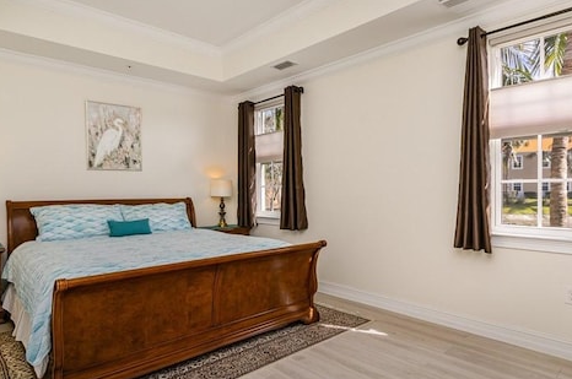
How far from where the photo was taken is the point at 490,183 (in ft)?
10.2

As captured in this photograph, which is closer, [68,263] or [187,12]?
[68,263]

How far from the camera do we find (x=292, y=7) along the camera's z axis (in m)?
3.70

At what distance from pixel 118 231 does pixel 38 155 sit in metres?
1.20

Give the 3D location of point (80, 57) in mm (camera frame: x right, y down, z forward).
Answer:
(-2107, -1352, 3831)

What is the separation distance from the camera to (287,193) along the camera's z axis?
14.9 ft

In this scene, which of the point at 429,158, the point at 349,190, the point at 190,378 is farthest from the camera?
the point at 349,190

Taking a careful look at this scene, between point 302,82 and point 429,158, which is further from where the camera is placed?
point 302,82

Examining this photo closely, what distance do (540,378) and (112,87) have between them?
15.7 feet

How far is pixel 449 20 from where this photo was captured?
10.7 feet

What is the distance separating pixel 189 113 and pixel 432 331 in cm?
389

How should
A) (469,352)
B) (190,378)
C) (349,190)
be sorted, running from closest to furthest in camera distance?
(190,378) < (469,352) < (349,190)

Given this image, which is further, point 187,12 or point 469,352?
point 187,12

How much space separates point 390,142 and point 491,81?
3.17 ft

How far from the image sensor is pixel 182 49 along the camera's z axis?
4.41 m

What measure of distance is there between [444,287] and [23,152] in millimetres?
4278

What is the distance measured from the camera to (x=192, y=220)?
498cm

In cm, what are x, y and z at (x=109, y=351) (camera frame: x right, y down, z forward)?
(-103, 94, 215)

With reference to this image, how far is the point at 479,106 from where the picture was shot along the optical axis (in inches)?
119

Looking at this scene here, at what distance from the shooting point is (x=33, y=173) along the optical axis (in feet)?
12.7

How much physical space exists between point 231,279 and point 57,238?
75.3 inches

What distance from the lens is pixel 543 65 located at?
2948 mm

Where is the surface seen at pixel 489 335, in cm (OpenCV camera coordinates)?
(161, 116, 307)
